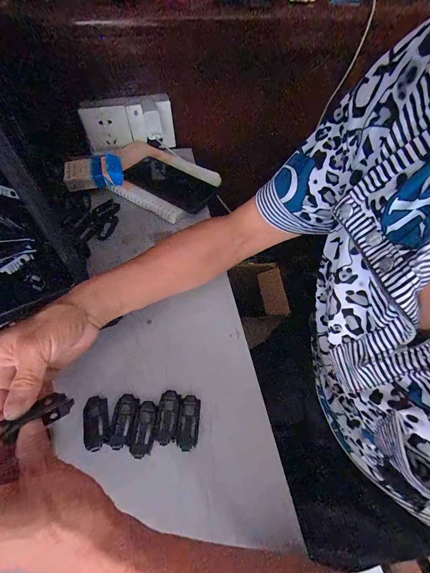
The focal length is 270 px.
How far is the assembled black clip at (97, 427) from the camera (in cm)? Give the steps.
Edge pixels: (95, 395), (95, 451)
Real span across the line of sight ≈ 5.7 cm
Apparent span = 451 − 395 = 56 px
Depth = focal length × real span ÷ apparent span = 270 × 5.7 ÷ 56 = 27.5 cm
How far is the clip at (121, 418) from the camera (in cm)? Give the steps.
Edge pixels: (130, 394), (114, 449)
Real span across the line of sight ≈ 6.1 cm
Apparent span = √((130 − 114)² + (449 − 394)²) = 57 px
Depth = focal length × real span ÷ apparent span = 270 × 6.1 ÷ 57 = 28.9 cm
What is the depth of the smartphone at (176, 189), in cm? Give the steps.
Edge pixels: (132, 166), (207, 204)
Real span across the line of sight ≈ 15.1 cm
Apparent span = √((207 − 132)² + (204 − 166)²) = 84 px
Depth = focal length × real span ÷ apparent span = 270 × 15.1 ÷ 84 = 48.5 cm
